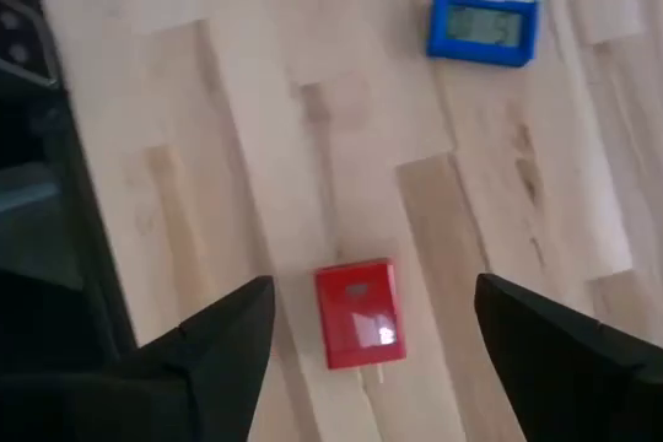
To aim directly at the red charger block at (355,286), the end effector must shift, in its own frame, down.
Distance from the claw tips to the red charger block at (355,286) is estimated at 11.2 cm.
